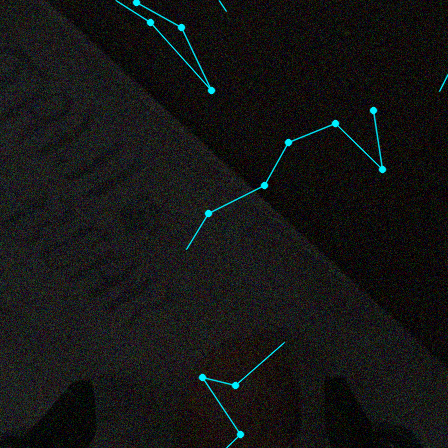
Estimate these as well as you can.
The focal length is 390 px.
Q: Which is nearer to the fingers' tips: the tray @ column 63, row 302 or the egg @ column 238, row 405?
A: The egg
